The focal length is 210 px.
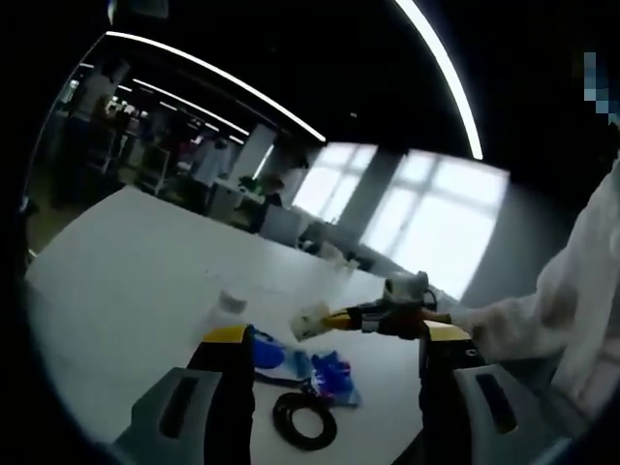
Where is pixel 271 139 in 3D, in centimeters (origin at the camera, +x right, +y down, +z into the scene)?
(-164.7, -277.6, 506.5)

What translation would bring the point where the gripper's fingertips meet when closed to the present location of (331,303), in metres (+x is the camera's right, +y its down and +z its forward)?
(0.005, 0.202, 0.656)

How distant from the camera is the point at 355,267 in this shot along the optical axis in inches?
63.85

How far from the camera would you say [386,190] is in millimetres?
3150

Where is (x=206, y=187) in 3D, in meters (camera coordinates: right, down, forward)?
(-1.684, -0.700, 2.359)

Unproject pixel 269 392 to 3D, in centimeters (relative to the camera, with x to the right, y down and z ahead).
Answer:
(-10.1, 25.3, 25.8)

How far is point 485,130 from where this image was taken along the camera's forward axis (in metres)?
1.873

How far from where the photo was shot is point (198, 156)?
2.121 metres

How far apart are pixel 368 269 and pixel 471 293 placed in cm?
150.2

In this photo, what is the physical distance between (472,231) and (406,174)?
1.370 meters

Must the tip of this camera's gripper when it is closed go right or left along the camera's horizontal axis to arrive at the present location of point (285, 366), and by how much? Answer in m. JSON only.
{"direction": "left", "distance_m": 0.085}

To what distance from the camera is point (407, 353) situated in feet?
2.093

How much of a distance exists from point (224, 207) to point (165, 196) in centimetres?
100.1

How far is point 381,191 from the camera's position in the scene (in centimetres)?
320.6

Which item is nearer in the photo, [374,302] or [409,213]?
[374,302]

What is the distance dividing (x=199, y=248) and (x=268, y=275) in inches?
10.86

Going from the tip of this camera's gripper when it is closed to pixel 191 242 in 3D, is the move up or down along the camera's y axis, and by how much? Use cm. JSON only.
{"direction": "up", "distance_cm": 3.8}

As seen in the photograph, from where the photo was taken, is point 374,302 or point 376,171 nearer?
point 374,302

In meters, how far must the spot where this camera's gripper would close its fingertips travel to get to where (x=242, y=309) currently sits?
0.121

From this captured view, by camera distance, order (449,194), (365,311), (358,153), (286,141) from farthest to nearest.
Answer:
(286,141) > (358,153) > (449,194) > (365,311)

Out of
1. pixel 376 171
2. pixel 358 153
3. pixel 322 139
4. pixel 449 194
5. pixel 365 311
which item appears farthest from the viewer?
pixel 322 139

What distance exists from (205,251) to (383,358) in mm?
670

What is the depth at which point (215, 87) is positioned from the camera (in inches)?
132.74

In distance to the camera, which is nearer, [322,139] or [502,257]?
[502,257]

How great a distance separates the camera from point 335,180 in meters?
4.029

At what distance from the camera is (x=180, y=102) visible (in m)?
3.081

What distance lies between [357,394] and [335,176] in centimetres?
405.7
